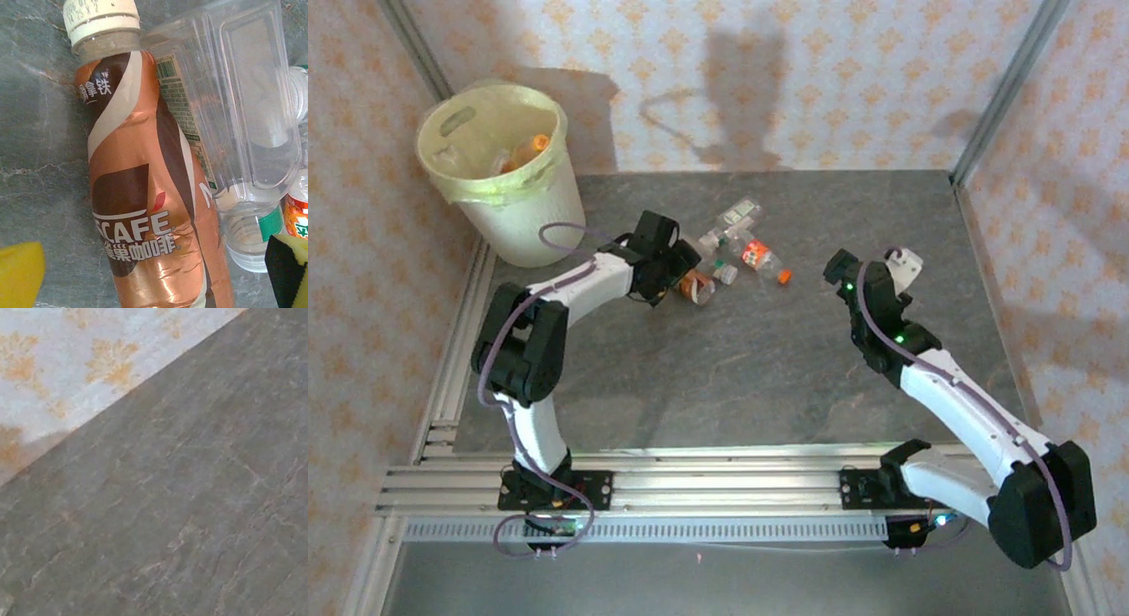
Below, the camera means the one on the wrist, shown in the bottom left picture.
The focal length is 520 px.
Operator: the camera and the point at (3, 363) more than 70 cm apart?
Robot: Nope
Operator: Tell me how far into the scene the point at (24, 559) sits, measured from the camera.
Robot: 46.7 cm
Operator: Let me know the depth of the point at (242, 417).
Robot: 44.2 cm
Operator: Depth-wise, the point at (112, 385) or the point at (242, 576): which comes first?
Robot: The point at (242, 576)
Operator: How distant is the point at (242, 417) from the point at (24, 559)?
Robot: 22.9 cm
